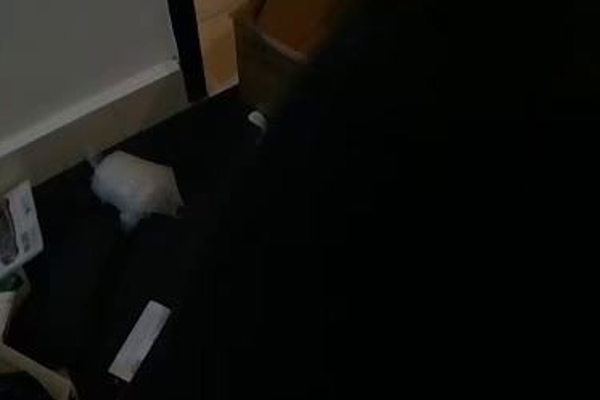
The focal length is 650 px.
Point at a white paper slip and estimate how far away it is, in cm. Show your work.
Pixel: (140, 344)
Opposite edges: (118, 376), (161, 305)
Span in the image = √((161 - 118)² + (376 - 305)²) = 83 px
Actual span ≈ 8.8 cm
Depth = focal length · actual span / span in the image = 650 · 8.8 / 83 = 68.9 cm
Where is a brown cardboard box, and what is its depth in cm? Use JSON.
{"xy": [283, 21], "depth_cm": 88.5}
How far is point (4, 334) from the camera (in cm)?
71.7
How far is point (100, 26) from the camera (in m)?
0.740
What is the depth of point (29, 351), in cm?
72.9
